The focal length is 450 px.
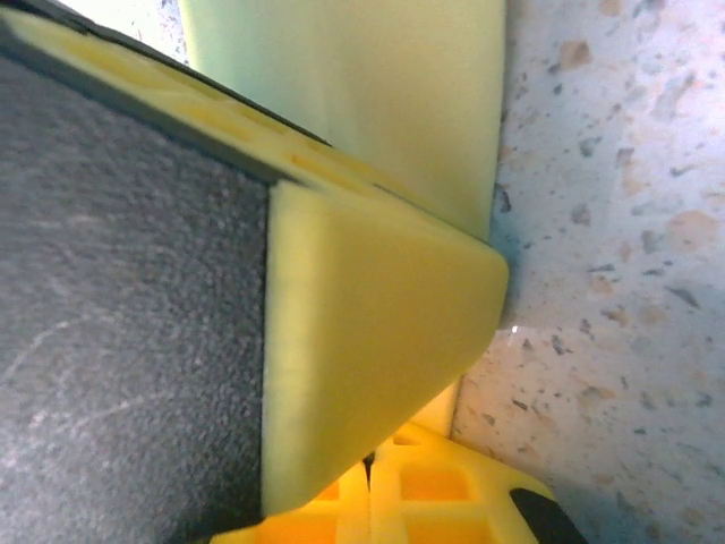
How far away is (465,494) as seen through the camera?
68mm

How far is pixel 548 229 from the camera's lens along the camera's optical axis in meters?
0.060

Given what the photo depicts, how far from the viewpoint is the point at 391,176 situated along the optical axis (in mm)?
75

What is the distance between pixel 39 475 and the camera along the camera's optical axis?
40 mm

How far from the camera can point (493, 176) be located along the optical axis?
0.209ft

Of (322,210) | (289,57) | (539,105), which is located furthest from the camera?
(289,57)

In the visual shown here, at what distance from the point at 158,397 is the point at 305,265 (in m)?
0.018

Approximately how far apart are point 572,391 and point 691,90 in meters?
0.039

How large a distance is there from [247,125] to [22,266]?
0.091 feet

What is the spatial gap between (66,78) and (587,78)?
0.053 m

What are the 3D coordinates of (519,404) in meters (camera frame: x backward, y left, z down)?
(-0.069, -0.024, 0.020)

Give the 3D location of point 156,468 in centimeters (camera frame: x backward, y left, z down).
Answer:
(-4.1, 1.9, 1.8)

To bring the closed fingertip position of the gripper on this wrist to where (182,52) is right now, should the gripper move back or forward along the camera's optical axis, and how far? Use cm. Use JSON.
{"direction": "forward", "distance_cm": 2.8}

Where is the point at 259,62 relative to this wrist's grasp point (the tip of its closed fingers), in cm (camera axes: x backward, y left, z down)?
(-0.2, 2.4, -8.1)

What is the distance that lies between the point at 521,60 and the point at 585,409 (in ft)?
0.157

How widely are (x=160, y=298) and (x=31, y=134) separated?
0.014 metres

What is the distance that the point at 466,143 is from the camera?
64 mm

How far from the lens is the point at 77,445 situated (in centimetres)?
3.9

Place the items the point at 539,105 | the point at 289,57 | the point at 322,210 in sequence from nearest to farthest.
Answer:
the point at 322,210, the point at 539,105, the point at 289,57

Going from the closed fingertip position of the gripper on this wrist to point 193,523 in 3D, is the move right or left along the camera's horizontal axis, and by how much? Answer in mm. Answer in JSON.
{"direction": "left", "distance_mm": 19}

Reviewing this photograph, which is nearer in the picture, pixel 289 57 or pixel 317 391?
pixel 317 391

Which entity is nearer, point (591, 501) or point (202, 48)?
point (591, 501)

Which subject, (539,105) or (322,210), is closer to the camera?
(322,210)

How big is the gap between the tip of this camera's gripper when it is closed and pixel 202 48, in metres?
0.101

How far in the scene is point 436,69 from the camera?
65 millimetres

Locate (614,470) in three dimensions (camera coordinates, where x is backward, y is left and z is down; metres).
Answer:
(-0.060, -0.034, 0.027)

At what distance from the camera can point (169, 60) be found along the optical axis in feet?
0.223
